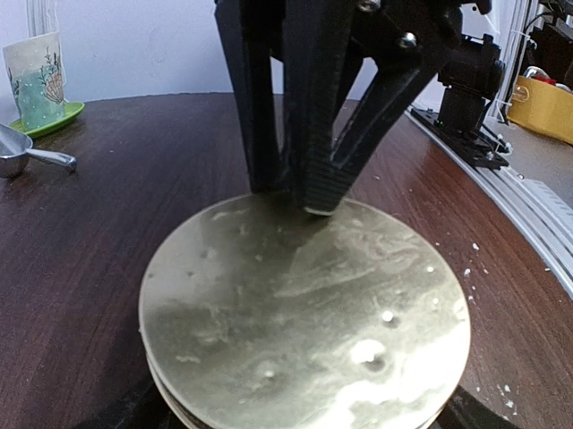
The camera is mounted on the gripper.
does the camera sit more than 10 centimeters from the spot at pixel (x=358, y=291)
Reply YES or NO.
NO

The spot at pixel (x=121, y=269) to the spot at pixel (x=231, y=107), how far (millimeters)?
~319 millimeters

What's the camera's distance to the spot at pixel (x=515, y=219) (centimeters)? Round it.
Roughly 23 centimeters.

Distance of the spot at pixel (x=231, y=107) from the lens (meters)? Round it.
It's roughly 0.41 meters from the lens.

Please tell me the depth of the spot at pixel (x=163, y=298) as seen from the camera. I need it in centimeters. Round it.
That's 6 centimeters.

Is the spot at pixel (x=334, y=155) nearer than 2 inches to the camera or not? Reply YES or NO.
NO

